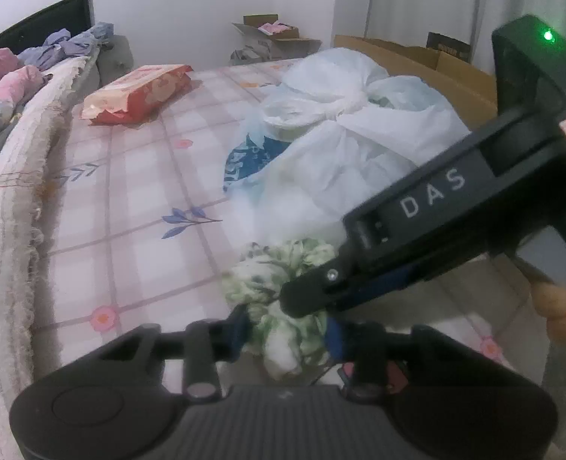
- What distance separates pixel (311, 45) from the camera? Round it.
- 142cm
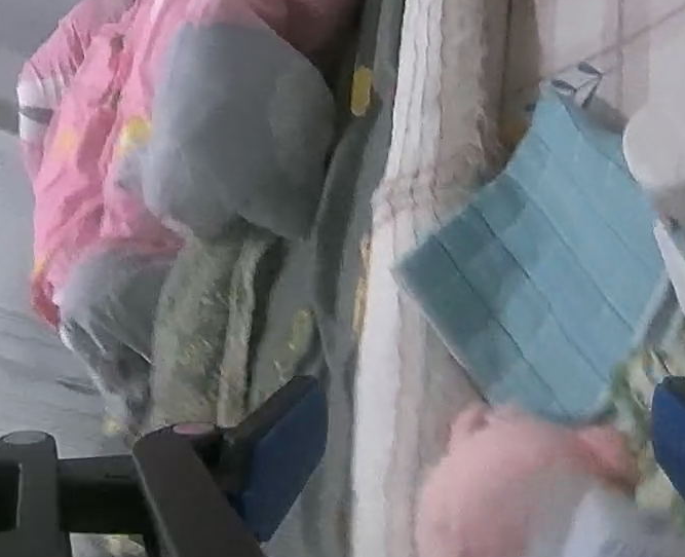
- What distance separates pixel (558, 22) from the camera? Round it.
- 43cm
